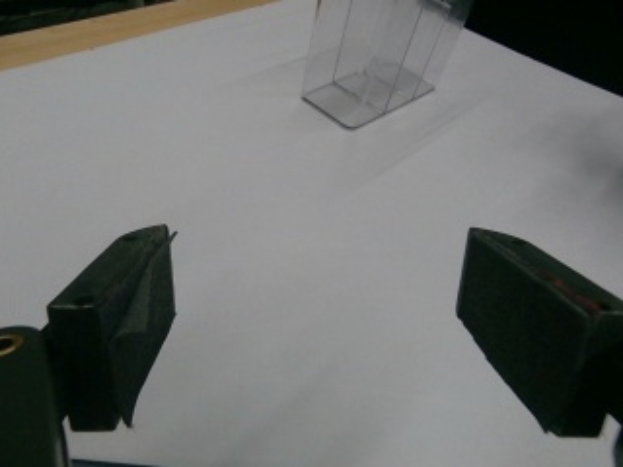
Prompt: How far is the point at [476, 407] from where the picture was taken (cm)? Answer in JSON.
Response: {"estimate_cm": 20.5}

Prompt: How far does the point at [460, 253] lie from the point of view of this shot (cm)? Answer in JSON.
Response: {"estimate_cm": 27.0}

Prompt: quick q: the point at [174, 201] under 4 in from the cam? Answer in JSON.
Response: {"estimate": false}

